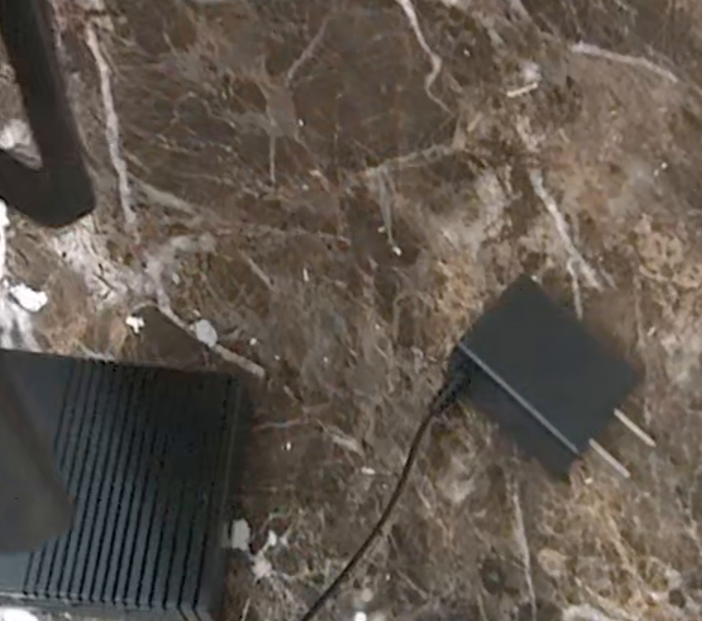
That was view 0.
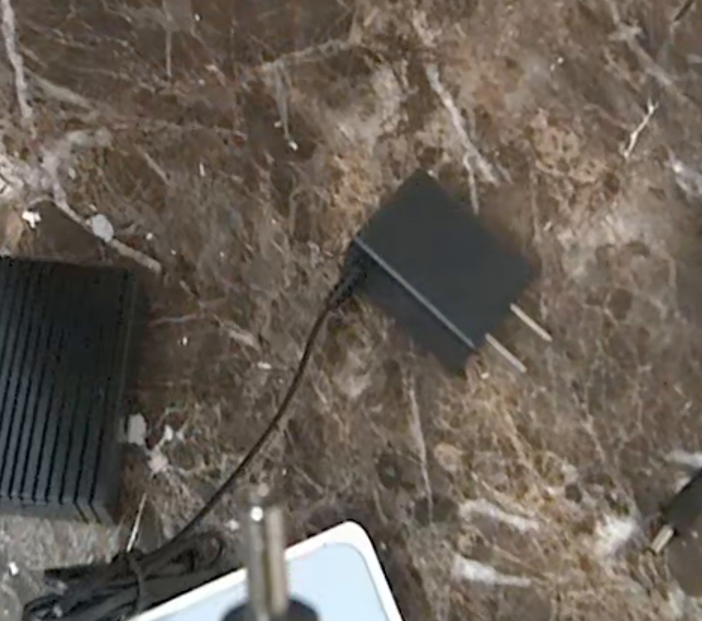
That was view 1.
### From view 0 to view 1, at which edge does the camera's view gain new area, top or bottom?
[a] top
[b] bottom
[b] bottom

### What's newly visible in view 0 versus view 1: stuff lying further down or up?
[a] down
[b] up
[b] up

